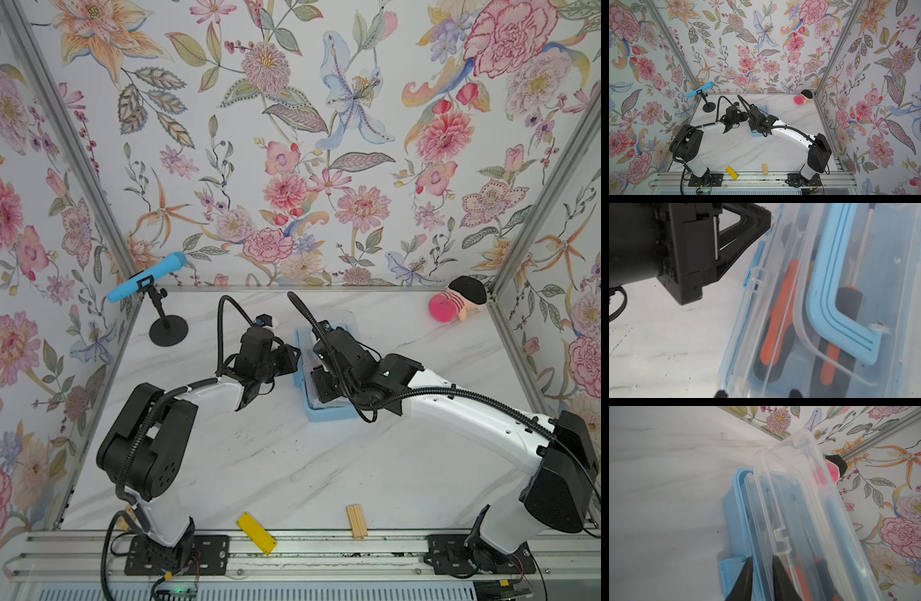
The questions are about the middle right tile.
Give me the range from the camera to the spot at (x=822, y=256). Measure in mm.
Close to 140 millimeters.

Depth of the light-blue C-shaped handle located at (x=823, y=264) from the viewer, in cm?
I'd say 14.0 centimeters.

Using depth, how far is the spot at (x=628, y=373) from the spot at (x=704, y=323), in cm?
About 10.9 centimeters, straight-line.

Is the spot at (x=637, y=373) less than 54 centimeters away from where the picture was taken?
yes

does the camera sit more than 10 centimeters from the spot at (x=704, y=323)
yes

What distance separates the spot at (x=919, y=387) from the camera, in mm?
The depth is 279 millimeters.

